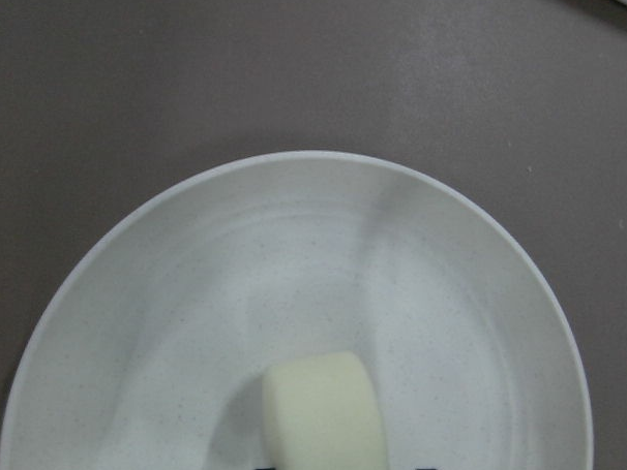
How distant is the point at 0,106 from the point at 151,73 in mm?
56

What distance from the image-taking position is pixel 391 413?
18.7 centimetres

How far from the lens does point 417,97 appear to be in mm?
215

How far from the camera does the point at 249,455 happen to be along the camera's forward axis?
0.572 feet

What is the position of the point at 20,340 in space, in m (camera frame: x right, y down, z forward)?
(-0.103, 0.037, 0.168)

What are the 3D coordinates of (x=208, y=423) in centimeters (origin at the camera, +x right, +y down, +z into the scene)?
(-3.8, 6.8, 17.3)

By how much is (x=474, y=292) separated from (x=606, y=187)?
9.4cm

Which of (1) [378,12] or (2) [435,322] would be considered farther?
(1) [378,12]

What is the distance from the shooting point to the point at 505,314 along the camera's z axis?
192mm

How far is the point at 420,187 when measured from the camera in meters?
0.179

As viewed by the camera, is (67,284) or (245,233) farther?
(245,233)

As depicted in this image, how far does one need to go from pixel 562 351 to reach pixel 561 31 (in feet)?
0.514

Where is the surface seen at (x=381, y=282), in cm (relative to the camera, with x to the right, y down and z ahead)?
(2.7, 1.9, 19.3)

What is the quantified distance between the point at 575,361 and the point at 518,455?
4.3 centimetres

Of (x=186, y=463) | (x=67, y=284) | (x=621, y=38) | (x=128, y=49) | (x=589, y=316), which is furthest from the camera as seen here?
(x=621, y=38)

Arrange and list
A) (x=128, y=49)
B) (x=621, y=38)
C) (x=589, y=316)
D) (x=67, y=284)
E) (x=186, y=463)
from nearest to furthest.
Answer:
1. (x=67, y=284)
2. (x=186, y=463)
3. (x=128, y=49)
4. (x=589, y=316)
5. (x=621, y=38)

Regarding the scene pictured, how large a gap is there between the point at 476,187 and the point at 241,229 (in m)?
0.107

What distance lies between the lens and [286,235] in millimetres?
185

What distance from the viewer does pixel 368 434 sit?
5.25 inches

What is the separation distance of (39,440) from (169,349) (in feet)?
0.154

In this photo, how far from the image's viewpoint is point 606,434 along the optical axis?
0.685ft

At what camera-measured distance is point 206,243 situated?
176mm
